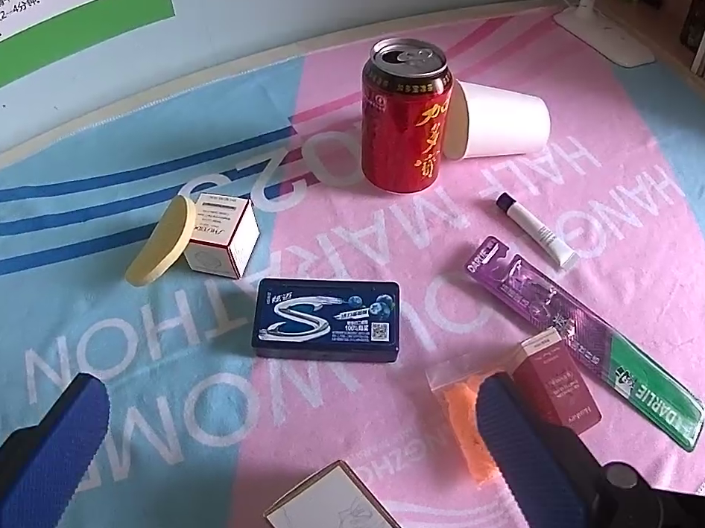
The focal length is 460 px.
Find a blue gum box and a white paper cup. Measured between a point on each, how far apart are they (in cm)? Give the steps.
Blue gum box: pixel (329, 321), depth ≈ 28.4 cm
White paper cup: pixel (504, 120), depth ≈ 33.7 cm
Offset in the image plane ≈ 21.4 cm
Depth offset = 33.7 - 28.4 = 5.3 cm
Distance = sqrt(offset in the image plane^2 + depth offset^2) = sqrt(21.4^2 + 5.3^2) = 22.0 cm
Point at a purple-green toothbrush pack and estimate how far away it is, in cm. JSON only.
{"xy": [589, 331], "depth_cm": 27.3}
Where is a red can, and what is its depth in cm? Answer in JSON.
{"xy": [407, 118], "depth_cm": 29.8}
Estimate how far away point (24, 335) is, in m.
0.321
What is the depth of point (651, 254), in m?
0.305
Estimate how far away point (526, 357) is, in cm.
24.6
